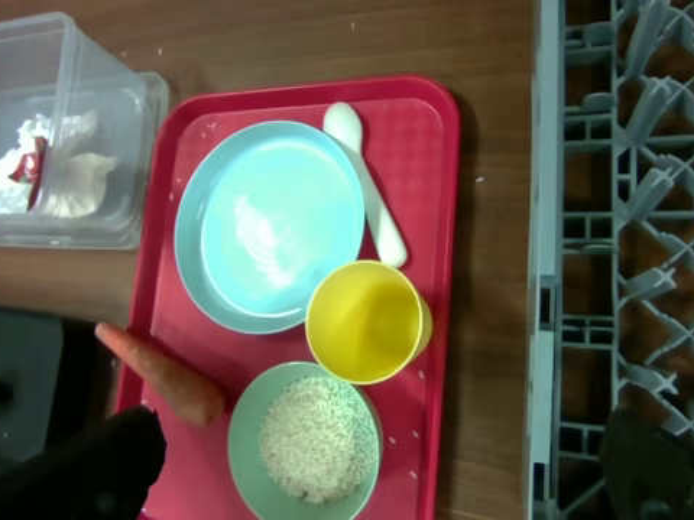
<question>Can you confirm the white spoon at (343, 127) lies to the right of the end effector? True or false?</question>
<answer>False.</answer>
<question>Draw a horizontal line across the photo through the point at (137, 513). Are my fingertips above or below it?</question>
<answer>Above.</answer>
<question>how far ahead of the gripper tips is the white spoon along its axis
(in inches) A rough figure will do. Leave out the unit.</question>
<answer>13</answer>
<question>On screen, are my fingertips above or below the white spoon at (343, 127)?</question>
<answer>Below.</answer>
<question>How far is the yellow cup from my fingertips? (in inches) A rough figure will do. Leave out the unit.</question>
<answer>11</answer>
